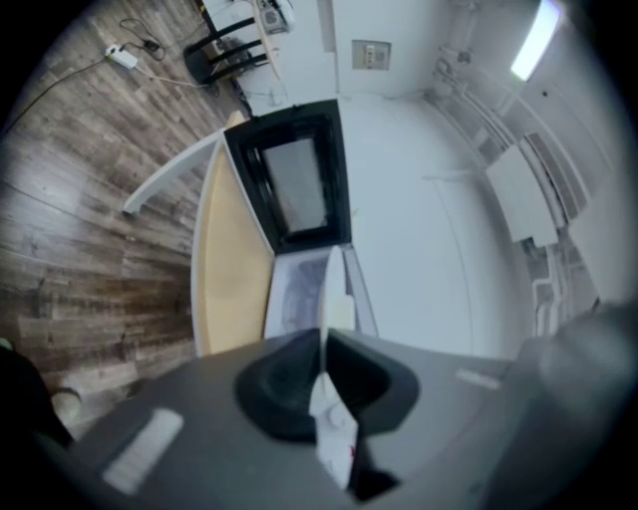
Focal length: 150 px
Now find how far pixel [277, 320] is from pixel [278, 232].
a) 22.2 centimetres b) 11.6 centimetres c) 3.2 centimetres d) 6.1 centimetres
a)
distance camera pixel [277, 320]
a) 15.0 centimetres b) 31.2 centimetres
b)
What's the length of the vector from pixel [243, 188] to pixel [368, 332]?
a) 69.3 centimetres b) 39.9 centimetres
b)
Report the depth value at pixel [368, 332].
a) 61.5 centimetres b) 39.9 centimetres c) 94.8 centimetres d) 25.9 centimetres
d)
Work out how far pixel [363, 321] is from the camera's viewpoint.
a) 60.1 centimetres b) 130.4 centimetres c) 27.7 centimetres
c)
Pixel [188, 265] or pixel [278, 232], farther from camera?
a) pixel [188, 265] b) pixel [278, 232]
a)
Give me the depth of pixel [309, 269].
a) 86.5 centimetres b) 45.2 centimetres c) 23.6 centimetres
b)
